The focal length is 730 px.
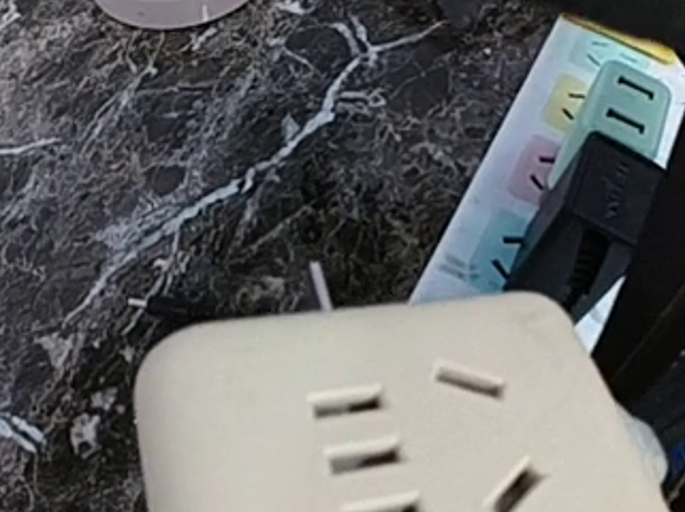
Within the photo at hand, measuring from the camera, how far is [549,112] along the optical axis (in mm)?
294

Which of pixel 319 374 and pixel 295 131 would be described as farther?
pixel 295 131

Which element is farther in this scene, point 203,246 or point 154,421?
point 203,246

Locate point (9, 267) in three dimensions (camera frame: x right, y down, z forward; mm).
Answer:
(-139, 4, 284)

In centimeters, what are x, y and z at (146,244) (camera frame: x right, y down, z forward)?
(-8.0, -0.5, 29.3)

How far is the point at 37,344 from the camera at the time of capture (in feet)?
0.892

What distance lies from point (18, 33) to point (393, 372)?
333mm

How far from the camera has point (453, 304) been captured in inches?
3.50

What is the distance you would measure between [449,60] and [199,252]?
0.153 m

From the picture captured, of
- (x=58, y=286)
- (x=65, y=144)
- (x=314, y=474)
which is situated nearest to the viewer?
(x=314, y=474)

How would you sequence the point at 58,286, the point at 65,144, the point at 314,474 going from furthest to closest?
the point at 65,144 → the point at 58,286 → the point at 314,474

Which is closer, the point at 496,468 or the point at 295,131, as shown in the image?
the point at 496,468

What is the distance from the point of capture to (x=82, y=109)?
319mm

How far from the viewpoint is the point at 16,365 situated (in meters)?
0.267

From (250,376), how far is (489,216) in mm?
207

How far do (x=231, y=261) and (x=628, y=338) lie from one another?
206 millimetres

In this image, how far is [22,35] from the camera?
1.102ft

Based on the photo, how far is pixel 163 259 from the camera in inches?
11.46

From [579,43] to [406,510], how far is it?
11.58 inches

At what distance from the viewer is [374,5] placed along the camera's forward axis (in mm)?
358

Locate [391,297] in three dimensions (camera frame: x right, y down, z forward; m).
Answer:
(0.020, 0.017, 0.292)

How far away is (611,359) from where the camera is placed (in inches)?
4.34

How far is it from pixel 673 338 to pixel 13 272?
0.849 ft
